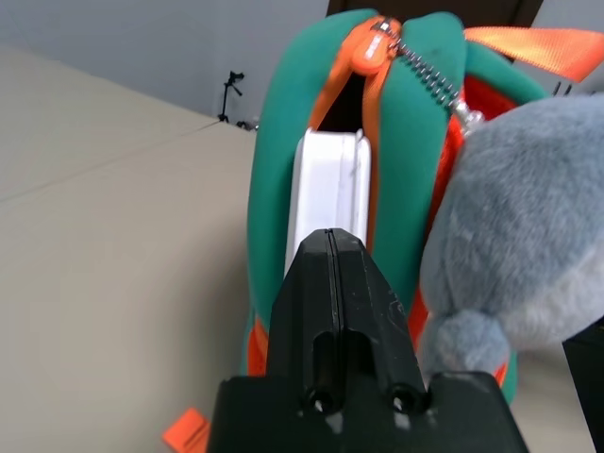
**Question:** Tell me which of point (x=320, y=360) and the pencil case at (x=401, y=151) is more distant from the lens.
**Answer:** pencil case at (x=401, y=151)

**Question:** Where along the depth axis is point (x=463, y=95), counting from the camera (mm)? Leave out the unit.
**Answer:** 154

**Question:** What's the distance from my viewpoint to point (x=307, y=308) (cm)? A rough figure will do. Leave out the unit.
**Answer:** 8

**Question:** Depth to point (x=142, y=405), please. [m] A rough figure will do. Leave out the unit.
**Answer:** 0.24

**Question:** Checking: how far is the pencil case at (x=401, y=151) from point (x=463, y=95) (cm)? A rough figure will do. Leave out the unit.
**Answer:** 4

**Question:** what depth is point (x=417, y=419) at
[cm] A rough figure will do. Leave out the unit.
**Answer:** 6

